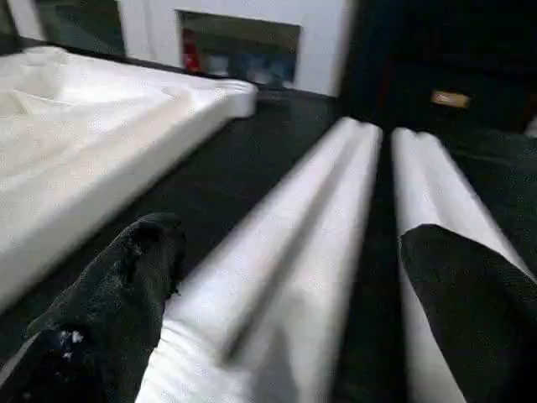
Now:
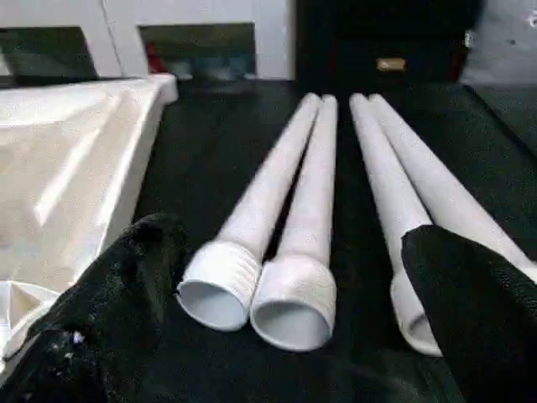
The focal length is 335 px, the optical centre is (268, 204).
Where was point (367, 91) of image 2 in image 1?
[417, 127]
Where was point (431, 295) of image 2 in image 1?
on the gripper
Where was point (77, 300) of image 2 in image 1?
on the gripper
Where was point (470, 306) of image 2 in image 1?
on the gripper
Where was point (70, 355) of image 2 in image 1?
on the gripper
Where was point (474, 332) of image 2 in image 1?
on the gripper
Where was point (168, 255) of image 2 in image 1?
on the gripper
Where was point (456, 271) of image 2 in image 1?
on the gripper
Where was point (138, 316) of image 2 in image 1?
on the gripper
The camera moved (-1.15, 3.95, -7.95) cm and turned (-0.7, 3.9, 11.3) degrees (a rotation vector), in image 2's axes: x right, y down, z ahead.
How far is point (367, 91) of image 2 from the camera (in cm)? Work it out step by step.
Same point in image 1: (417, 127)
Lens distortion: small
Corrected for the turn = (417, 127) rotated by (0.7, -3.9, -11.3) degrees = (373, 100)
Parallax in y = 100 − 91 = 9 px, too small to triangulate
Depth ≈ 61.1 cm
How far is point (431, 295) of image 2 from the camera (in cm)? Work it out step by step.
Same point in image 1: it moves with the camera, so can't triangulate
Depth ≈ 8.5 cm
